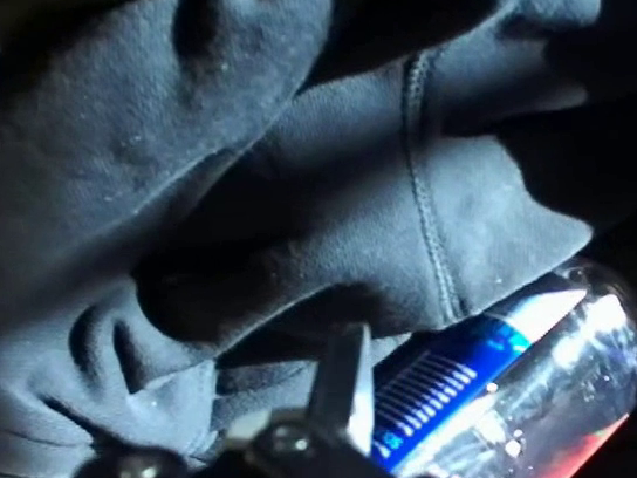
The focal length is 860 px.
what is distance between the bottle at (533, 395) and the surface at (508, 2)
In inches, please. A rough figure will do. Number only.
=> 6
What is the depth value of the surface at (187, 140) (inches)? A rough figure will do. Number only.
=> 9
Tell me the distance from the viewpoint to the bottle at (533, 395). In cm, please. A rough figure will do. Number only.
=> 30
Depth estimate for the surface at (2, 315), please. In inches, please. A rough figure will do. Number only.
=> 10
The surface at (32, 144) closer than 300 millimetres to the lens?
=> yes
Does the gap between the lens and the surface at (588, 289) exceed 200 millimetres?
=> yes
